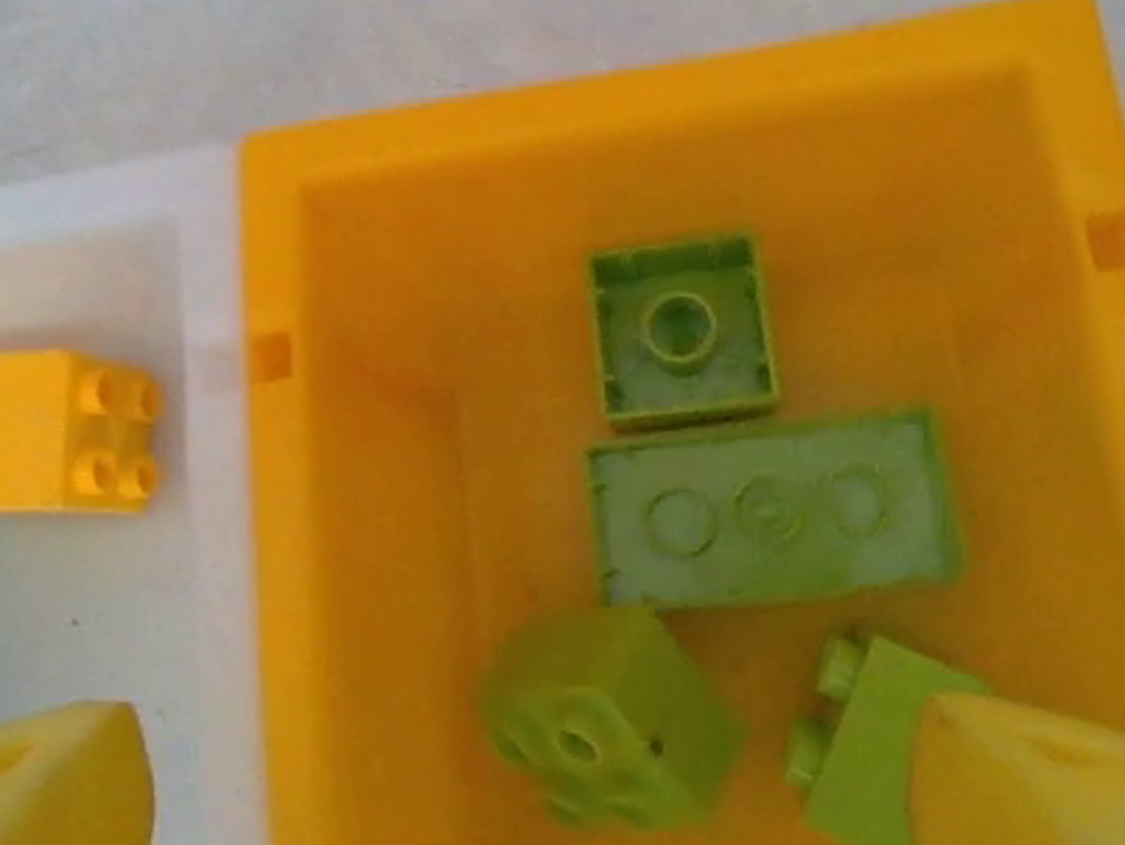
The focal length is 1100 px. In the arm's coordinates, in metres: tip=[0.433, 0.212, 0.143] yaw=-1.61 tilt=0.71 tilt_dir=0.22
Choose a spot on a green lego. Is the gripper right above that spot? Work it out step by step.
Green lego: pixel (605, 717)
Spot straight below the gripper: (632, 682)
Offset right in the picture: about -0.004 m
Offset up in the picture: about -0.004 m
Picture right, in the arm's axes = (cos(yaw), sin(yaw)) = (cos(-1.61), sin(-1.61)) = (-0.039, -0.999)
Picture up, in the arm's axes = (-sin(yaw), cos(yaw)) = (0.999, -0.039)
Move = offset right * picture right + offset up * picture up = -0.004 * (-0.039, -0.999) + (-0.004) * (0.999, -0.039) = (-0.004, 0.004) m
Goal = tip + move = (0.433, 0.212) + (-0.004, 0.004) = (0.429, 0.216) m
Length of the move = sqrt((-0.004)^2 + 0.004^2) = 0.006 m
Lined up (within 0.02 m)? 0.006 < 0.02, so yes
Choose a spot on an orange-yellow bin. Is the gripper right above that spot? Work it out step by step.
Orange-yellow bin: pixel (275, 591)
Spot straight below the gripper: (632, 682)
Offset right in the picture: about -0.045 m
Offset up in the picture: about 0.014 m
Picture right, in the arm's axes = (cos(yaw), sin(yaw)) = (cos(-1.61), sin(-1.61)) = (-0.039, -0.999)
Picture up, in the arm's axes = (-sin(yaw), cos(yaw)) = (0.999, -0.039)
Move = offset right * picture right + offset up * picture up = -0.045 * (-0.039, -0.999) + 0.014 * (0.999, -0.039) = (0.016, 0.044) m
Goal = tip + move = (0.433, 0.212) + (0.016, 0.044) = (0.449, 0.256) m
Length of the move = sqrt(0.016^2 + 0.044^2) = 0.047 m
Lined up (within 0.02 m)? 0.047 >= 0.02, so no
